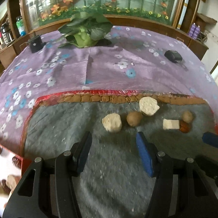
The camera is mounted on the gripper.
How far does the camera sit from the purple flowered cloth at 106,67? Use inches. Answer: Roughly 8.4 in.
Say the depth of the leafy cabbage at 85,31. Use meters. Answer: 0.215 m or so.
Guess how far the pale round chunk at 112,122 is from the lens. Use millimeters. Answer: It's about 130 mm away.
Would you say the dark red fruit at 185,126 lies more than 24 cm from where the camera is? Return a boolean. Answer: False
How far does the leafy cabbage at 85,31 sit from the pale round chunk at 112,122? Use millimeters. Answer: Around 248 mm, point to point.
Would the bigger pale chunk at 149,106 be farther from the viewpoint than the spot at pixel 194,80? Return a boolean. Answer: False
